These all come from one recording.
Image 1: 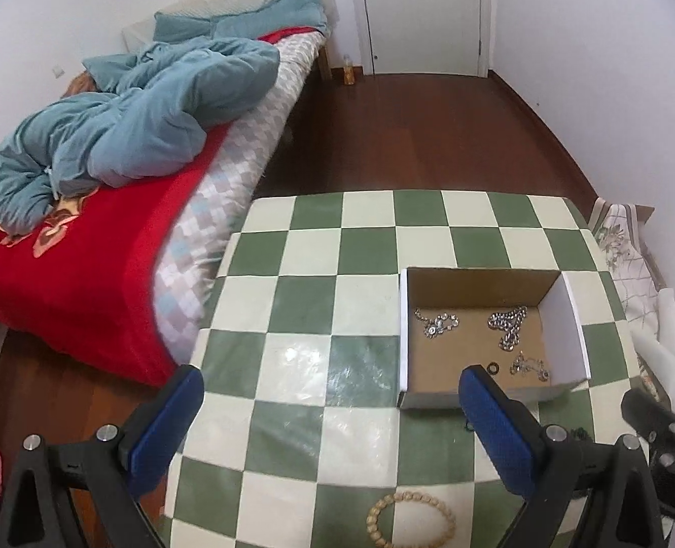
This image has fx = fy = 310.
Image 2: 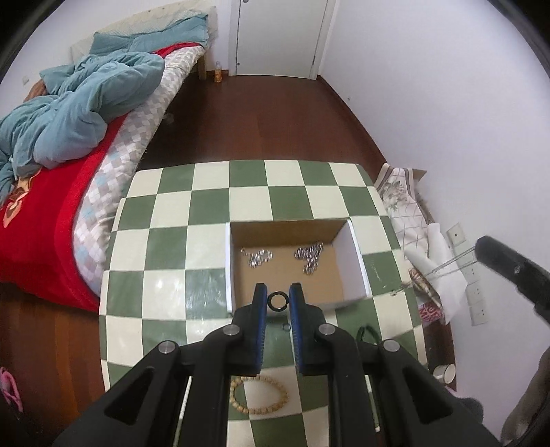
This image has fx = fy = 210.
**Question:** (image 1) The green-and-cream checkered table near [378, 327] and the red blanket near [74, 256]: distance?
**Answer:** The green-and-cream checkered table near [378, 327] and the red blanket near [74, 256] sit about 53.7 centimeters from each other.

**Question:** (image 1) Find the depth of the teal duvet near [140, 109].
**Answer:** The z-distance from the camera to the teal duvet near [140, 109] is 41.4 centimeters.

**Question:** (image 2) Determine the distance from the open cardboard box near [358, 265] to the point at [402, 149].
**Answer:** Taking depth into account, the open cardboard box near [358, 265] and the point at [402, 149] are 103.5 centimeters apart.

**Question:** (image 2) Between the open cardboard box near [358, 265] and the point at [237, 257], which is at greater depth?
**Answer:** Comparing how far the open cardboard box near [358, 265] and the point at [237, 257] are from the camera, the farther is the point at [237, 257].

